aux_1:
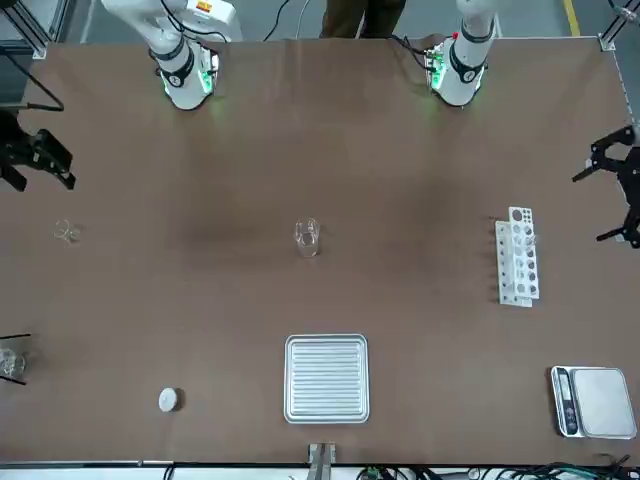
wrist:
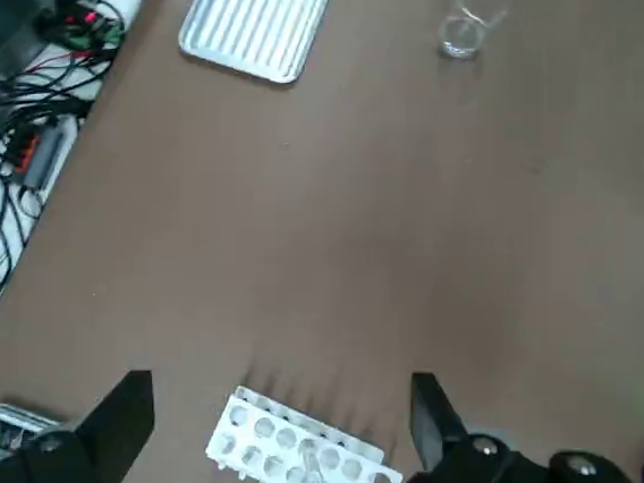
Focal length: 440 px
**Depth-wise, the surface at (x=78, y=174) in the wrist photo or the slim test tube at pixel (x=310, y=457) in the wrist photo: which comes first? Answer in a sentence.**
The slim test tube at pixel (x=310, y=457) in the wrist photo is closer to the camera.

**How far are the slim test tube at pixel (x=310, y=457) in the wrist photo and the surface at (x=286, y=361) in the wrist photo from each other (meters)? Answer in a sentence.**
It's about 0.141 metres.

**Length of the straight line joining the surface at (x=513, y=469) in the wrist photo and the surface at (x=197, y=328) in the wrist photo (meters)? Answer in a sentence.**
They're about 0.568 metres apart.

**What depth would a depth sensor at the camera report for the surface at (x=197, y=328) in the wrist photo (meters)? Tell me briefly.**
Depth: 0.613 metres.

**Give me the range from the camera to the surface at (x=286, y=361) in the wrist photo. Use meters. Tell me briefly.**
0.617 metres.

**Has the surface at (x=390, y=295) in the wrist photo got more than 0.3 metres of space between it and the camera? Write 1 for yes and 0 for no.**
1

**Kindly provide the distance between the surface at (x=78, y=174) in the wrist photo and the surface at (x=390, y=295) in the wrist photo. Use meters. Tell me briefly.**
Roughly 0.492 metres.

